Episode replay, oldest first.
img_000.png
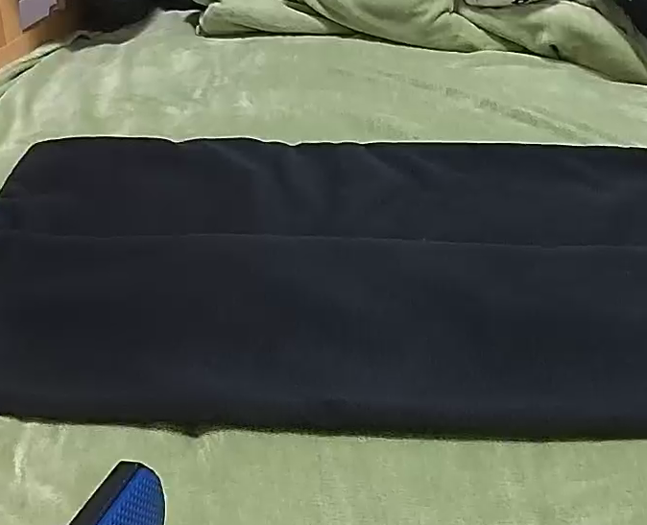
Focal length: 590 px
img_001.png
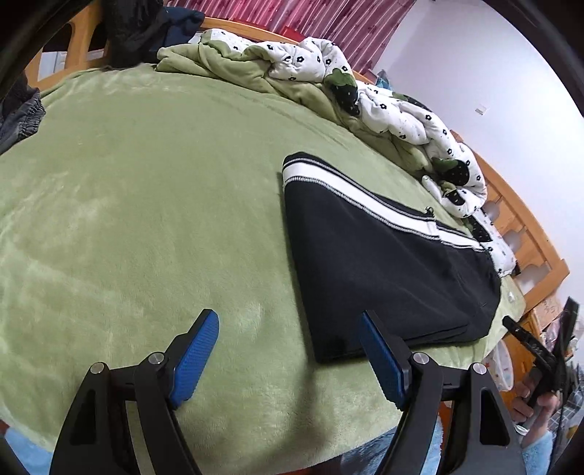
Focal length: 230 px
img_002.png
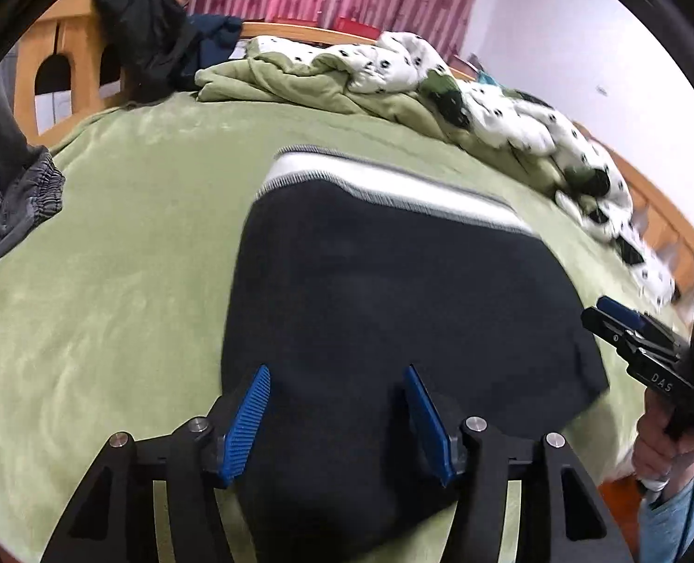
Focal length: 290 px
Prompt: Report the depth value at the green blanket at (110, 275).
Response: Approx. 6.5 in

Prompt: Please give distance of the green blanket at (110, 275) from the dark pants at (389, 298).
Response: Approx. 8.2 in

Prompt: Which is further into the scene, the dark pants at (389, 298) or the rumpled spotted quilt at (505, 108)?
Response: The rumpled spotted quilt

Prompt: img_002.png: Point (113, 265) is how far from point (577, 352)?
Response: Approx. 15.4 in

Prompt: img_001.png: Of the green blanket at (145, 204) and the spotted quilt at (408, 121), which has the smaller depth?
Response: The green blanket

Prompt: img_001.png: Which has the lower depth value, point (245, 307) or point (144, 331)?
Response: Point (144, 331)

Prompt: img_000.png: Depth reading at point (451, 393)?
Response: Approx. 12.4 in

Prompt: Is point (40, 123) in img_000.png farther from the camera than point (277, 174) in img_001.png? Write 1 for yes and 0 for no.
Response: 1

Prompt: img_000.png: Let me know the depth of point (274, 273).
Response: Approx. 15.1 in

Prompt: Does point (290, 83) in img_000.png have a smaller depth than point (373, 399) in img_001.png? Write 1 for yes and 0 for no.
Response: 0

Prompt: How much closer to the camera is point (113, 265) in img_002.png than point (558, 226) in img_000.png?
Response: 11.3 in

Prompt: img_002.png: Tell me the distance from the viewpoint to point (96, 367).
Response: Approx. 4.6 in

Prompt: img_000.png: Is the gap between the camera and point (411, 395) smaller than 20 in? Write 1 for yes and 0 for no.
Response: 1

